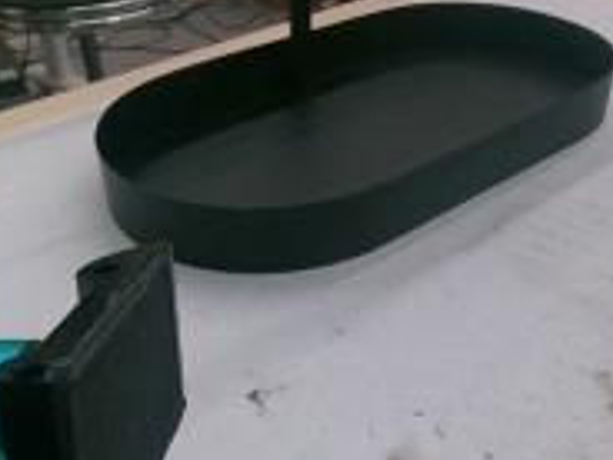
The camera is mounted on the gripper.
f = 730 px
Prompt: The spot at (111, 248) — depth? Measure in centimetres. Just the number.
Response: 30.4

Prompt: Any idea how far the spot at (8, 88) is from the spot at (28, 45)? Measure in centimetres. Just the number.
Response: 22.1

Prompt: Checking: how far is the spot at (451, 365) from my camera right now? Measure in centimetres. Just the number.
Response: 23.8

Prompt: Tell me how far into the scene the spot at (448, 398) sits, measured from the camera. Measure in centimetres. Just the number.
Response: 22.5

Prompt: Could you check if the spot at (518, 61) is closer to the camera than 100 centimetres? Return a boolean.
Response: true

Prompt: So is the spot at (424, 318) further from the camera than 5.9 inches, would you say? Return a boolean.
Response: true

